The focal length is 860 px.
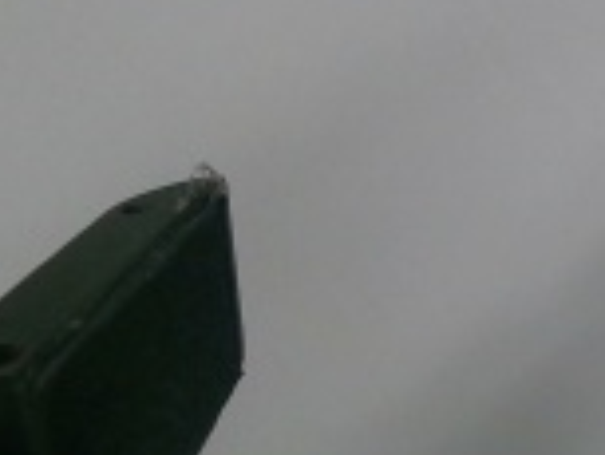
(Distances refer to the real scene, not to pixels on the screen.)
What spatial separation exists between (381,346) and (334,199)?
3.6 cm

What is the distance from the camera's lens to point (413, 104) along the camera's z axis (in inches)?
7.66

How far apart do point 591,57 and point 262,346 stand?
3.83 inches

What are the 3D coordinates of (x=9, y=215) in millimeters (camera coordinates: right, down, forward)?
(-61, -3, 204)

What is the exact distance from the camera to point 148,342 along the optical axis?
8.4cm

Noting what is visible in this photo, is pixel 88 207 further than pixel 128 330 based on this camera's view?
Yes

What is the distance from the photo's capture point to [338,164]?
0.191 meters

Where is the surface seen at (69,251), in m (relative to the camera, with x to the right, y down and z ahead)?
(-0.021, 0.002, 0.087)

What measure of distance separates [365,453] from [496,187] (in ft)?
0.197

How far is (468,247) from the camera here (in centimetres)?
17.3

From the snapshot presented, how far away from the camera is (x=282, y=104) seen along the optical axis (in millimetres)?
203

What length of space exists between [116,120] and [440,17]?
0.079 meters

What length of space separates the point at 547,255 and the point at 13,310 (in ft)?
0.375

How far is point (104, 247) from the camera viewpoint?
3.44 inches

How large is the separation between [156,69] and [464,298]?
9.7 centimetres

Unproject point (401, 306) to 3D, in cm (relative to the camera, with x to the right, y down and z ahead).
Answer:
(2.0, 1.5, 17.0)

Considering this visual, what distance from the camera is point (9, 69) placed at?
228 millimetres

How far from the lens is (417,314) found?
16.8 cm

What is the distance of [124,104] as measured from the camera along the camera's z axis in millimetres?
214
